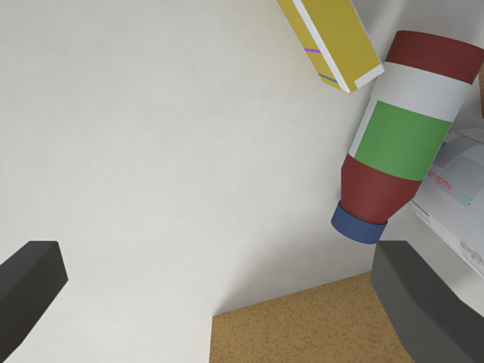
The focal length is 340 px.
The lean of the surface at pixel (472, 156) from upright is 0°.
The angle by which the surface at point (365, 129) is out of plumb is 12°.
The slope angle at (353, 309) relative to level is 90°.
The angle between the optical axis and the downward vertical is 23°.
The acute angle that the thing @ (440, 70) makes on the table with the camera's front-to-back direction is 18°.
